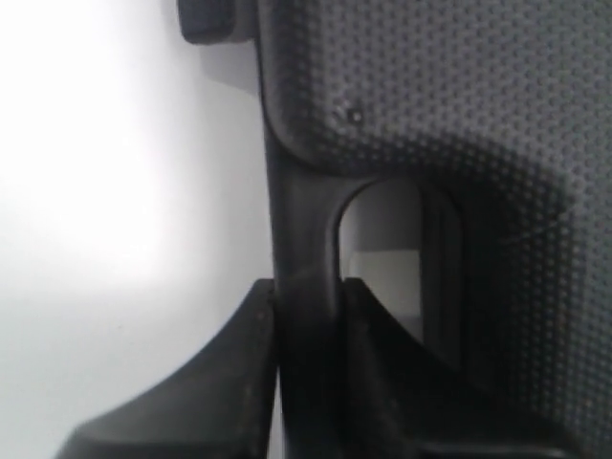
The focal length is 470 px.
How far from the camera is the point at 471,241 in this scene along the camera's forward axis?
0.287ft

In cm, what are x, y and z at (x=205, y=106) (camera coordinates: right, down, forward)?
(-2.6, -2.6, 12.2)

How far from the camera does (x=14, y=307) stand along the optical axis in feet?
0.42

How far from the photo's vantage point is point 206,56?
0.12 meters

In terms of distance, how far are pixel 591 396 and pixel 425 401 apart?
37 mm

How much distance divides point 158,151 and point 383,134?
71 millimetres

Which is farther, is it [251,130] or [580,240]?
[251,130]

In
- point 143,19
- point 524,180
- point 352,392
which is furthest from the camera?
point 143,19

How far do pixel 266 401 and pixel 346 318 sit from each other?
0.02 meters

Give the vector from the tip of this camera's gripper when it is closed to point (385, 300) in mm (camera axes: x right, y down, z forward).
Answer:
(22, -5, 19)

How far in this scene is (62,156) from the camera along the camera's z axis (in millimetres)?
122

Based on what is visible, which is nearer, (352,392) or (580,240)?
(580,240)

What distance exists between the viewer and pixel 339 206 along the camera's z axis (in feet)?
0.30

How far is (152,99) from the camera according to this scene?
0.12 m

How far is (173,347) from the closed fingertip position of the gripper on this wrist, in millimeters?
42

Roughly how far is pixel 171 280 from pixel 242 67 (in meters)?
0.06

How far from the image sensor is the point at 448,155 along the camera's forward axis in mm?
75

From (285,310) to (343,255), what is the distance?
0.04 m

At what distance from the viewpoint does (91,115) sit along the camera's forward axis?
12.1 cm

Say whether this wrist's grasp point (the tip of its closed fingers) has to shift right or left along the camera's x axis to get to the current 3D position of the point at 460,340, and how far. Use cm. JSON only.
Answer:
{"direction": "right", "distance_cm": 3.1}

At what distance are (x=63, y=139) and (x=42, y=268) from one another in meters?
0.04

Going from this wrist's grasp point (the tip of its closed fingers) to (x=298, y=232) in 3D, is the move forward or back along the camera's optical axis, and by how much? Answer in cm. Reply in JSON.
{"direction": "back", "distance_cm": 2.7}

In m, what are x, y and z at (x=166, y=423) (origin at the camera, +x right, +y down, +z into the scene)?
(-0.016, 0.026, 0.057)

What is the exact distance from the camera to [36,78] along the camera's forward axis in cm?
11.8

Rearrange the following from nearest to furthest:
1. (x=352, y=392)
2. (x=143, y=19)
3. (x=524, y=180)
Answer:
(x=524, y=180) < (x=352, y=392) < (x=143, y=19)

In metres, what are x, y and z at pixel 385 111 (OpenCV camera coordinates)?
(0.013, -0.015, 0.072)
